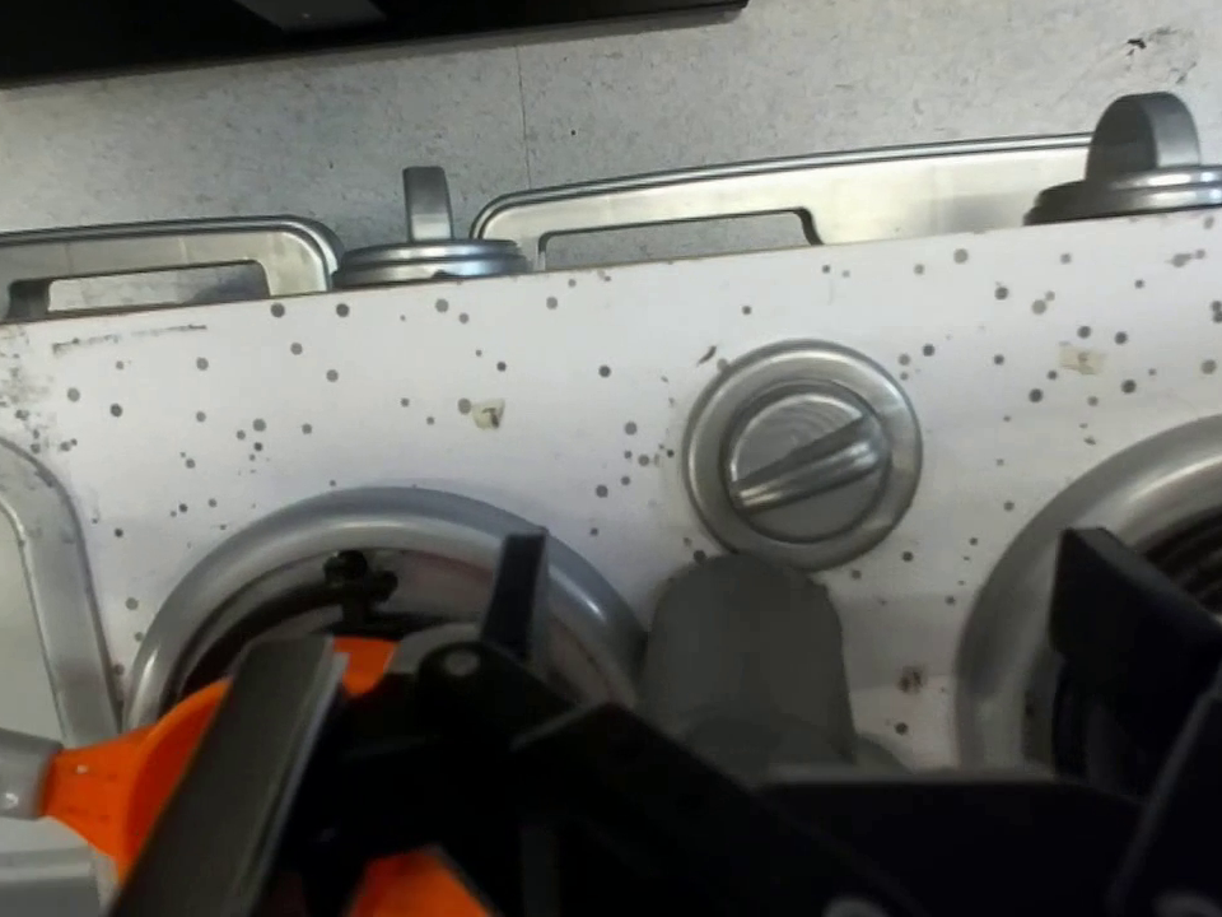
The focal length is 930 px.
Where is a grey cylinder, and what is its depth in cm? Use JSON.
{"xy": [746, 696], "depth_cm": 17.3}
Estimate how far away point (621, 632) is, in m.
0.22
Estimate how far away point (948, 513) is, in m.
0.22
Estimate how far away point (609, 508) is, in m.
0.22
